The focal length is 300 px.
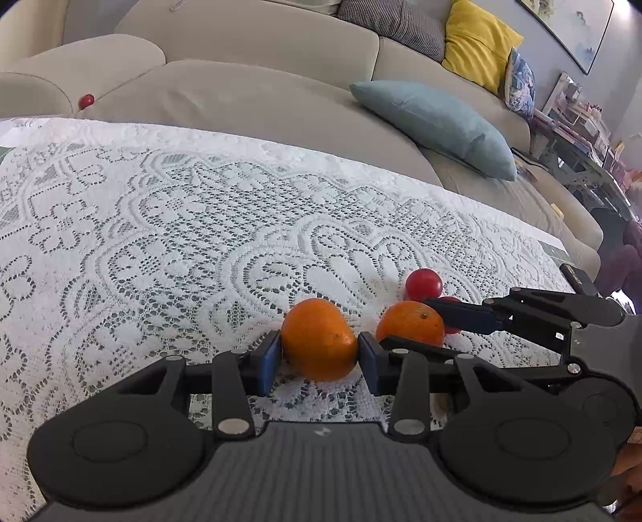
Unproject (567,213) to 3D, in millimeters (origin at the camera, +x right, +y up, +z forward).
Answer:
(980, 219, 889)

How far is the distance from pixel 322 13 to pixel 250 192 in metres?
1.046

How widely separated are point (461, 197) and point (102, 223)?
514 millimetres

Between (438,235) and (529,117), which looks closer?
(438,235)

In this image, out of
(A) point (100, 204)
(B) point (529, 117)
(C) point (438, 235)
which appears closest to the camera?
(A) point (100, 204)

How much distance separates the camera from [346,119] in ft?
1.779

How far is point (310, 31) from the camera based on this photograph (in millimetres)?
816

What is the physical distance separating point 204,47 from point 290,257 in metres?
0.987

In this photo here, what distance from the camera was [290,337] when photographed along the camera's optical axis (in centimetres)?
13.6

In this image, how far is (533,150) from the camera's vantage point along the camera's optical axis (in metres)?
1.293

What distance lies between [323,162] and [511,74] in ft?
4.449

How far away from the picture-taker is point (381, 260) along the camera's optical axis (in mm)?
260

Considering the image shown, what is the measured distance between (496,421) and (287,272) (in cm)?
17.5

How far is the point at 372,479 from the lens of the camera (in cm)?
4.5

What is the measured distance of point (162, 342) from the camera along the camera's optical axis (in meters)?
0.145

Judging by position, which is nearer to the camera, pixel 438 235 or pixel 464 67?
pixel 438 235

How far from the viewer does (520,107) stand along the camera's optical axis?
42.42 inches

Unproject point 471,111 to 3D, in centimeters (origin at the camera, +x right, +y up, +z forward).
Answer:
(38.9, 41.0, 63.6)

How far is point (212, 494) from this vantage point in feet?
0.128

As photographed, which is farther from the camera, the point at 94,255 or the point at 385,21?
the point at 385,21

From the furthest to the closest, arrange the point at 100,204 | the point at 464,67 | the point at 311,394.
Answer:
the point at 464,67, the point at 100,204, the point at 311,394

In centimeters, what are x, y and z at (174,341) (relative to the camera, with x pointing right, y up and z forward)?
(-8.2, -4.0, 14.9)

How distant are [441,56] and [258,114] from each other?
103.9 cm
